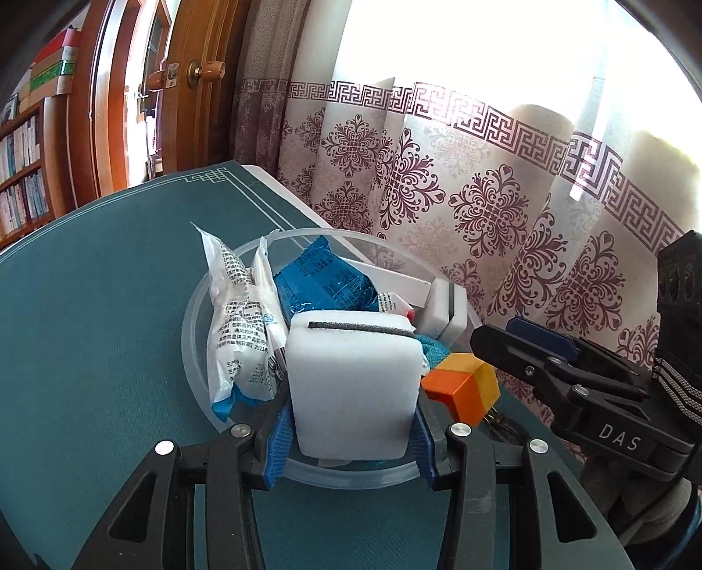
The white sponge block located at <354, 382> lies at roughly 3.4 inches from the camera.
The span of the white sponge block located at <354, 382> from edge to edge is 1.7 inches.
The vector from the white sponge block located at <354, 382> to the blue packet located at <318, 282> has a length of 3.0 inches.
